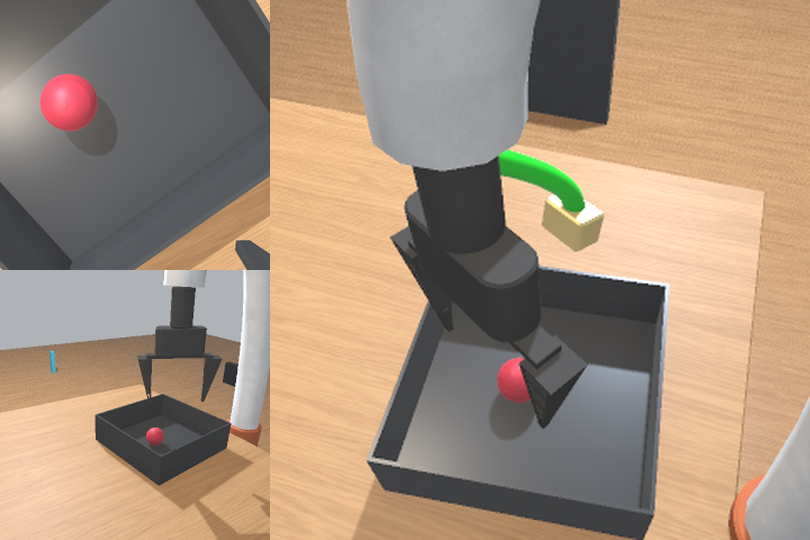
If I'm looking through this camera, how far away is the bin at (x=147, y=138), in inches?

Somewhere near 9.7 inches.

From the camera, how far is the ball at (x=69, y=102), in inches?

I'd estimate 7.7 inches.

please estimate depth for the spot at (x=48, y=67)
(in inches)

Maybe 9.1 inches.

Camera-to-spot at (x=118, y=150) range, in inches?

Estimated at 9.8 inches.

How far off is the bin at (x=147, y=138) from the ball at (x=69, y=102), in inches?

~3.1 inches

